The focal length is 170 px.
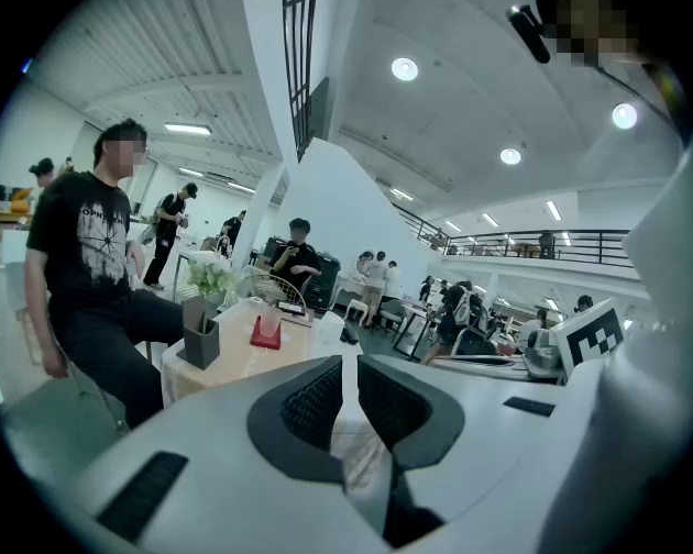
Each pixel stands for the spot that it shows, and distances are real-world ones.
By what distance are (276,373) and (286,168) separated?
11.547 feet

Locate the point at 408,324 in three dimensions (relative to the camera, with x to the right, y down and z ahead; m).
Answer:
(0.968, 0.750, 2.447)

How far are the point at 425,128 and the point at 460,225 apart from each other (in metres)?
3.651

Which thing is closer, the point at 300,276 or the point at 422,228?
the point at 300,276

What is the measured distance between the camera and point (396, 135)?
392.4 centimetres

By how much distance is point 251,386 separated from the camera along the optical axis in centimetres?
6.3

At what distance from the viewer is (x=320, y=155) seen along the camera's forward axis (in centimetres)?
320.1

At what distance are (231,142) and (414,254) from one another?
4.687m

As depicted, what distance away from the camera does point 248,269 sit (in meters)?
1.314

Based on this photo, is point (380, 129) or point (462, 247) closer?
point (380, 129)

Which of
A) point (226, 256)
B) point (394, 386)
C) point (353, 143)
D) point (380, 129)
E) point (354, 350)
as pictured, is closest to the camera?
point (394, 386)

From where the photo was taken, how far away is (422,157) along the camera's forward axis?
4.370 meters

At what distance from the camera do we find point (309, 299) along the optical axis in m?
2.926

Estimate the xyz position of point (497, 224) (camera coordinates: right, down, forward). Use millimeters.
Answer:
(5323, -1839, 4486)

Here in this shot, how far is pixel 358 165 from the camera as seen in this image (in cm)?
342.3

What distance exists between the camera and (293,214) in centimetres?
325.3

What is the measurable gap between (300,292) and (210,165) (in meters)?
4.828

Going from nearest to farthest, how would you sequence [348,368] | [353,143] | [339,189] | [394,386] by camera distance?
[394,386] < [348,368] < [339,189] < [353,143]

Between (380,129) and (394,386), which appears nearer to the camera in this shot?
(394,386)

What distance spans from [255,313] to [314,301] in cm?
228.6

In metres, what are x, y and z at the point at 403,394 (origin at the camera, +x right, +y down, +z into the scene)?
(0.026, 0.054, 0.065)

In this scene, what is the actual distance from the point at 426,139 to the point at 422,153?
23.55 inches

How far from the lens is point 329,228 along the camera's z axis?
3443 mm
